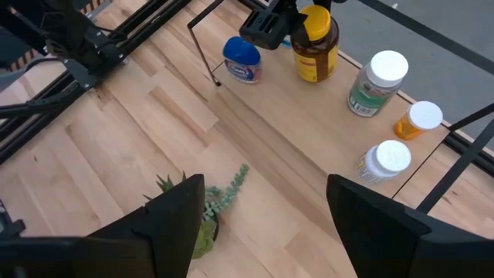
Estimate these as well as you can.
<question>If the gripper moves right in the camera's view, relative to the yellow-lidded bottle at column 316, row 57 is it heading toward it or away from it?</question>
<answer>toward it</answer>
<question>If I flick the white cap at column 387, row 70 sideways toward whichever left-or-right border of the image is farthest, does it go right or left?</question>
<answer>left</answer>
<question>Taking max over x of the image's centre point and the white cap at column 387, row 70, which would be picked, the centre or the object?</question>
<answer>the object</answer>
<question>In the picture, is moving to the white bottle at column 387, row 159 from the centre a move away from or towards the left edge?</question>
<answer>away from</answer>
